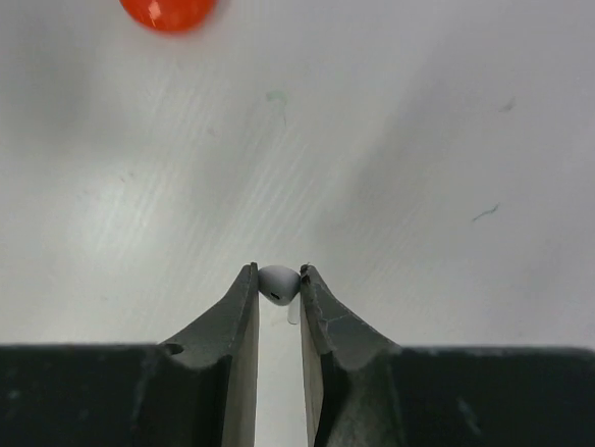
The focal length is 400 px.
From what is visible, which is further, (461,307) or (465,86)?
(461,307)

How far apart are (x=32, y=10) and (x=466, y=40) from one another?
225 mm

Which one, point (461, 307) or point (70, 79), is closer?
point (70, 79)

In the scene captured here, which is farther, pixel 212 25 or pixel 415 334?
pixel 415 334

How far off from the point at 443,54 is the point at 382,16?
0.038 meters

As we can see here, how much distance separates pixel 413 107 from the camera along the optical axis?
0.711ft

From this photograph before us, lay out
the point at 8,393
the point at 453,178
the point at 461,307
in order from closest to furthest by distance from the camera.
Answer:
the point at 8,393 → the point at 453,178 → the point at 461,307

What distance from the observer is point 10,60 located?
20.5cm

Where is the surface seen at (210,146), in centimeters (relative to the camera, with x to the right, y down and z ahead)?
(-4.8, -4.3, 21.9)

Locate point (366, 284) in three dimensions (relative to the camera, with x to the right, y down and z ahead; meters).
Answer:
(0.041, 0.037, 0.242)

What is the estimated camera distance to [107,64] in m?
0.207

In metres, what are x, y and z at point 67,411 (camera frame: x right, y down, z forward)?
(-0.018, 0.015, 0.030)

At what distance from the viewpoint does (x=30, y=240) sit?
23.0cm

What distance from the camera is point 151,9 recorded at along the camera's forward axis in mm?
186

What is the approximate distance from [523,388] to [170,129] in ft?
0.701

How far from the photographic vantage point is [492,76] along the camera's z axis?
21.4cm

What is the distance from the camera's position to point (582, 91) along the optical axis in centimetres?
21.7

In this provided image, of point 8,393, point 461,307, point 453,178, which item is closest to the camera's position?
point 8,393

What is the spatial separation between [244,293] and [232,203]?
0.404ft

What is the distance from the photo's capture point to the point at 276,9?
20.3 cm

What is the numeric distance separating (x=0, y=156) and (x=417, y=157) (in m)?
0.234

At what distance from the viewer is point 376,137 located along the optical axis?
22.0 cm

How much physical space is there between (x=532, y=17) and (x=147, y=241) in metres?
0.241
